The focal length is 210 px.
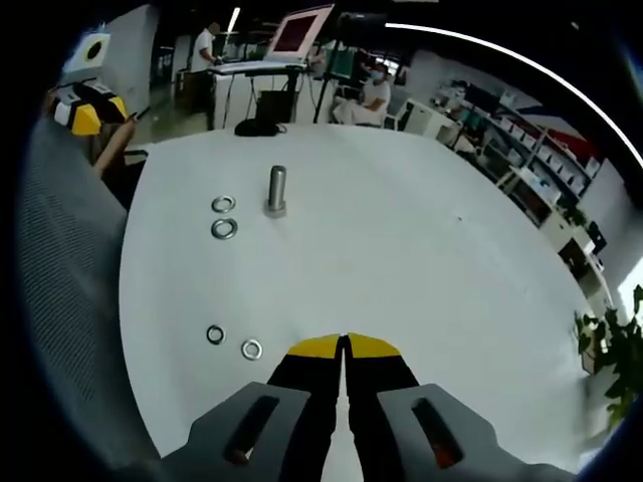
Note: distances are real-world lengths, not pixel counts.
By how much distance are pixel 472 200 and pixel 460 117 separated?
3.750 m

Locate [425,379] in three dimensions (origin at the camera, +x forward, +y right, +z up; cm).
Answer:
(17.4, 9.4, -14.6)

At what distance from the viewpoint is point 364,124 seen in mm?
2031

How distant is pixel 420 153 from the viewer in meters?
0.666

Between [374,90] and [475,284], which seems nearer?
[475,284]

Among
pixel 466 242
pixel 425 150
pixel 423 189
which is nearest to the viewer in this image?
pixel 466 242

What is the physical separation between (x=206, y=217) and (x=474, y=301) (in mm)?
404

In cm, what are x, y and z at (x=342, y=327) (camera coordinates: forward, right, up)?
(19.9, 0.6, -8.7)

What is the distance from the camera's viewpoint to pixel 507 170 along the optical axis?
357.0cm

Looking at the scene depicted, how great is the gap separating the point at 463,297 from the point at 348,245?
7.40 inches

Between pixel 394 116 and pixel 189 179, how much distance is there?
2447 mm

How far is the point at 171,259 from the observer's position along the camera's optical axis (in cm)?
19.3

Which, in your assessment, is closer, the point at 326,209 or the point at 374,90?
the point at 326,209

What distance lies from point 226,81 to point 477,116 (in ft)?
12.557

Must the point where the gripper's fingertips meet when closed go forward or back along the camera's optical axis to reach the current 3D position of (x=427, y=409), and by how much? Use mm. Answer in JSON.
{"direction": "back", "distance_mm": 83}

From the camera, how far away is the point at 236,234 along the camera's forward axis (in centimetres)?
24.4

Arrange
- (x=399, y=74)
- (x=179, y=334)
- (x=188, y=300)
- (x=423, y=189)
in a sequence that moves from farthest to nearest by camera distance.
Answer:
(x=399, y=74) > (x=423, y=189) > (x=188, y=300) > (x=179, y=334)

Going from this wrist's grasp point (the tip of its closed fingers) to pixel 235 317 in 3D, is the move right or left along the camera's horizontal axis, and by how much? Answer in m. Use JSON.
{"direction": "left", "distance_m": 0.107}

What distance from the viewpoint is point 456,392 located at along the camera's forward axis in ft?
0.541

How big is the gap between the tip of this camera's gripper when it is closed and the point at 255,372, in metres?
0.102

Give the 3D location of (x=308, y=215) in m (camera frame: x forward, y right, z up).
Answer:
(0.297, -0.038, 0.035)

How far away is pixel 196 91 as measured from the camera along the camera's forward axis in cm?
230.7

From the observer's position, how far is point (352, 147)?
519 millimetres

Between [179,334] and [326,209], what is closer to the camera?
[179,334]

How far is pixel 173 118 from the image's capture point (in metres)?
2.149

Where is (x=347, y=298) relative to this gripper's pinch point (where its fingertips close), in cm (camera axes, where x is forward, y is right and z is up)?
(9.6, 0.1, -0.7)

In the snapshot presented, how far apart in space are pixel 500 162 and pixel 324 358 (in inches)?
222.88
